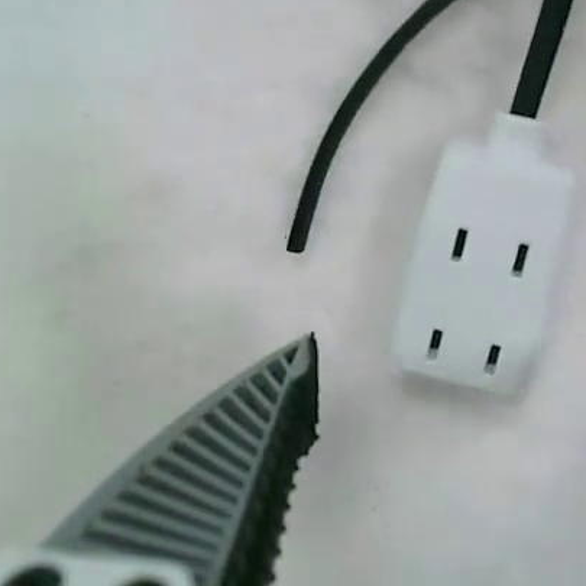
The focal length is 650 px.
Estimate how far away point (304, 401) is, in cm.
11.3
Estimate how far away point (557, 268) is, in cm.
14.7
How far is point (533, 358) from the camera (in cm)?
15.3
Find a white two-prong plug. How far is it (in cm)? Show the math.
Location: (473, 319)
Endpoints: (459, 383), (519, 118)
Apparent size = sqrt((519 - 459)^2 + (383 - 118)^2) = 272 px
Physical size: about 6.4 cm
Distance = focal length * physical size / apparent size = 650 * 6.4 / 272 = 15.3 cm
